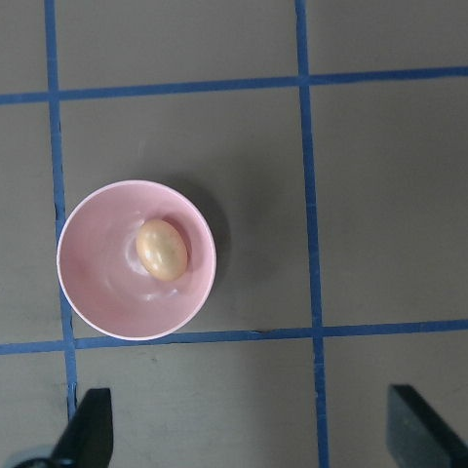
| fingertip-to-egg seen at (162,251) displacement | 56 millimeters to the left, 19 millimeters up, 238 millimeters forward |
